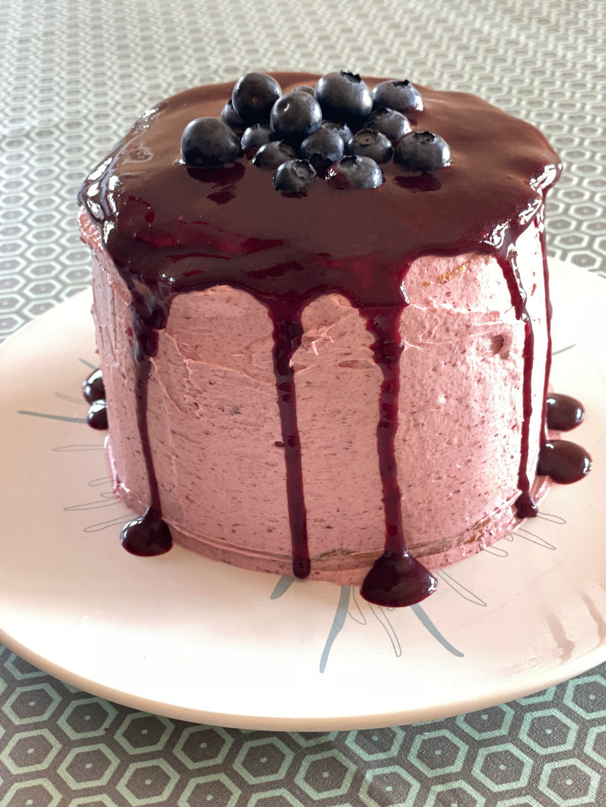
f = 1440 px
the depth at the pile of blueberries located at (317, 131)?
386 mm
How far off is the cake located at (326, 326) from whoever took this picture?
368 mm
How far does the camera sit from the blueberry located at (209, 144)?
388 mm
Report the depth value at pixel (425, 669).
366 mm
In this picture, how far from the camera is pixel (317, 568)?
407 mm
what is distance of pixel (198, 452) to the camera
401 mm
